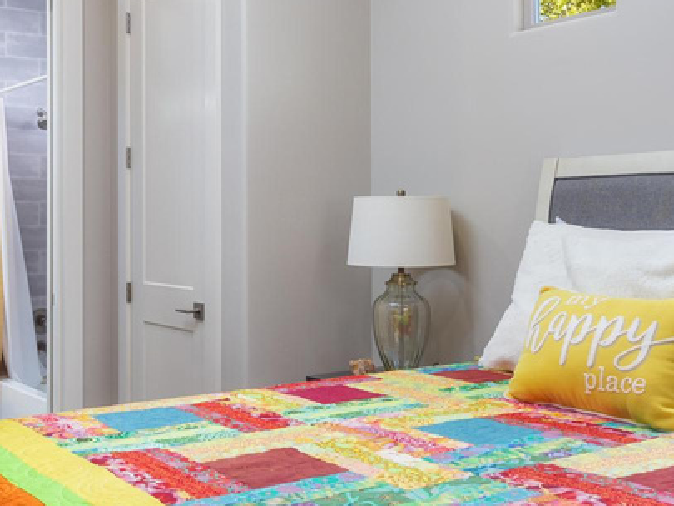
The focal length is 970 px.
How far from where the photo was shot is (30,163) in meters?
5.67

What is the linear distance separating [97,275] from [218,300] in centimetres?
90

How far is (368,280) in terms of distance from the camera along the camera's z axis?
3892 millimetres

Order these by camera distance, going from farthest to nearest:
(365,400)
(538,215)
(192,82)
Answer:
1. (192,82)
2. (538,215)
3. (365,400)

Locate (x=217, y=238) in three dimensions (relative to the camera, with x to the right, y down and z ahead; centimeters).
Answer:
(-45, -5, 363)

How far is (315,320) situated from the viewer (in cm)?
372

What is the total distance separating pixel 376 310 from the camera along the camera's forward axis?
356 cm

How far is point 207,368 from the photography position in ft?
12.0

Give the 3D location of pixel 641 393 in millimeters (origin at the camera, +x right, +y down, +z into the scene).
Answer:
(605, 281, 1984)

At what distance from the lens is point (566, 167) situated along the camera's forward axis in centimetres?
309

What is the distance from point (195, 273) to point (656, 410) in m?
2.17

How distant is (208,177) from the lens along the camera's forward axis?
3.66 meters

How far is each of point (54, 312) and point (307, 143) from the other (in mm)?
1408

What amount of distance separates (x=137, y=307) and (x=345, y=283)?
941 mm

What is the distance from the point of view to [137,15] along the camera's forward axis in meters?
4.10

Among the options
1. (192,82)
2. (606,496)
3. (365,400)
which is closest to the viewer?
(606,496)

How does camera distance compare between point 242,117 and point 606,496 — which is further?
point 242,117

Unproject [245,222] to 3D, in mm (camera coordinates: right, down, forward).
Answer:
(-337, -112, 3511)

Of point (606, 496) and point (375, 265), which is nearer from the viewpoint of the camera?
point (606, 496)

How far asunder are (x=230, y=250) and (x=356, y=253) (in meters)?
0.50

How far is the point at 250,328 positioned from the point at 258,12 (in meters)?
1.15

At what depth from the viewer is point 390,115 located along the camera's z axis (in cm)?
380

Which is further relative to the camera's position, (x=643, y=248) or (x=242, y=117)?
(x=242, y=117)
